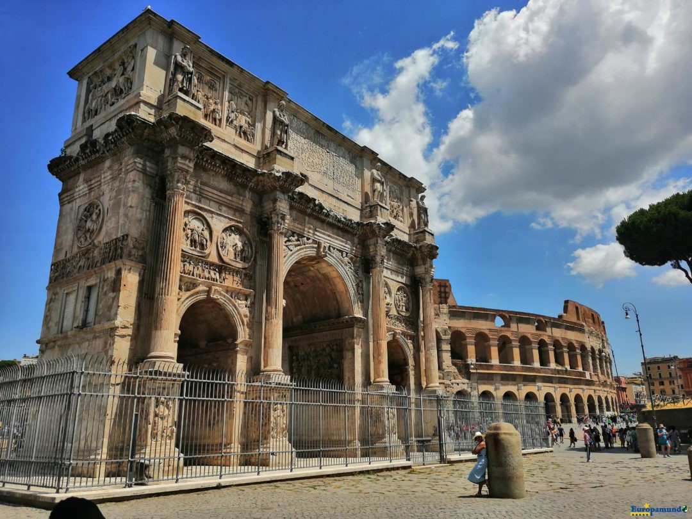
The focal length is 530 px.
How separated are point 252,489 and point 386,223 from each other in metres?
11.8

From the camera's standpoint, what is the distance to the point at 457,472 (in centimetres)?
1316

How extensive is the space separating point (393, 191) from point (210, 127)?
32.8ft

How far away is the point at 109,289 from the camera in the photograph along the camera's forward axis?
39.8 ft

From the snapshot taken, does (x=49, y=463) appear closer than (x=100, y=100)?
Yes

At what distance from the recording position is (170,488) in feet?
29.1

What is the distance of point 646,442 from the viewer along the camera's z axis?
1772 centimetres

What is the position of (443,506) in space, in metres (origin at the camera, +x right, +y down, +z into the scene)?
(1.40, 3.54, 7.65)

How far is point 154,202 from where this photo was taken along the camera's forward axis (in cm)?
1300

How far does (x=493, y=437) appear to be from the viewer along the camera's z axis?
27.5 feet

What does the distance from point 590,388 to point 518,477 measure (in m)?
45.6

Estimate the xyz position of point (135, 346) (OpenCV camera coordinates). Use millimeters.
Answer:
(-4698, 1938, 11930)

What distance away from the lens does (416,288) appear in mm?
22109

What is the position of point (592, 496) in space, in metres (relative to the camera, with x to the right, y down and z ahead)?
(3.97, 3.83, 8.62)

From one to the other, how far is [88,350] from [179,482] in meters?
4.39

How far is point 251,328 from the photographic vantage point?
14648mm

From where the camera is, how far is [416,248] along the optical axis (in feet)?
72.4

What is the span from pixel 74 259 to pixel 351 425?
936cm

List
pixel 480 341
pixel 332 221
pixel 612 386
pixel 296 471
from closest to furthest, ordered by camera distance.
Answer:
pixel 296 471 → pixel 332 221 → pixel 480 341 → pixel 612 386

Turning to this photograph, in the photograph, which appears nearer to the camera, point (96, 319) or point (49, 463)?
point (49, 463)

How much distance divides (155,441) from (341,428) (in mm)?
7820

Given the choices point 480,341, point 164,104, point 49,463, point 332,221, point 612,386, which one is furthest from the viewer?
point 612,386

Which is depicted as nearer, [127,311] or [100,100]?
[127,311]
